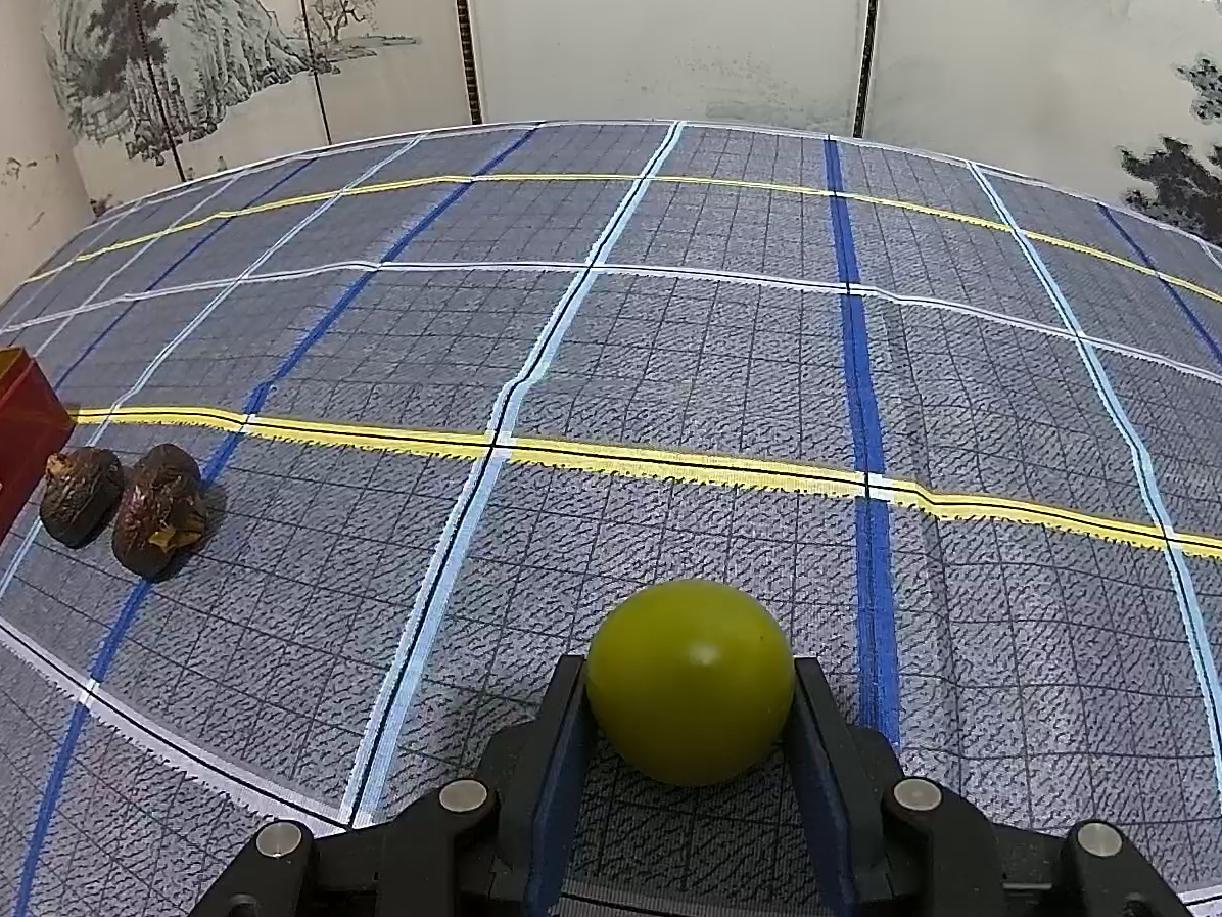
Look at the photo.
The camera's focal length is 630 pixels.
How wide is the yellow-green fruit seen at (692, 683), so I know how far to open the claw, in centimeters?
3.5

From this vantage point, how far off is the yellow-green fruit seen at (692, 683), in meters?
0.094

